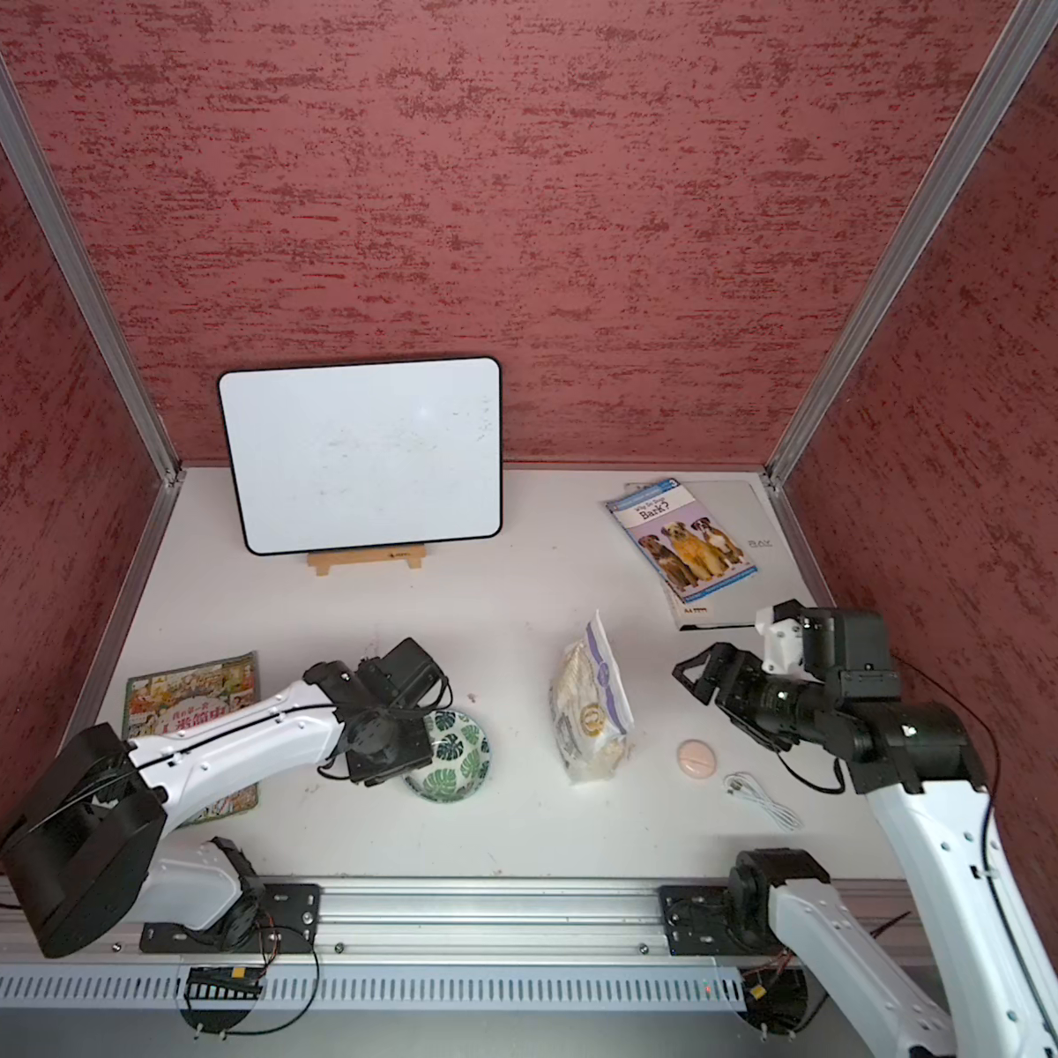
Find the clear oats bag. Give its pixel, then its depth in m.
(593, 718), 0.767 m
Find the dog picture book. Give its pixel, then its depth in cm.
(697, 561), 106.4 cm
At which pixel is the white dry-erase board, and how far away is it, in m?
(337, 457), 0.975 m
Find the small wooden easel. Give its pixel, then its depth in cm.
(414, 555), 106.9 cm
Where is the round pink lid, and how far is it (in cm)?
(696, 757), 87.1 cm
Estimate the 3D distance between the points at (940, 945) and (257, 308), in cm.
106.1
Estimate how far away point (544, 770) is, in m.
0.87
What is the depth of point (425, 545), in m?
1.07
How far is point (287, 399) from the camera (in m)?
0.93
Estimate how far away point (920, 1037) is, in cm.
47.0
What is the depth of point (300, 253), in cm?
94.0
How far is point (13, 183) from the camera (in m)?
0.83
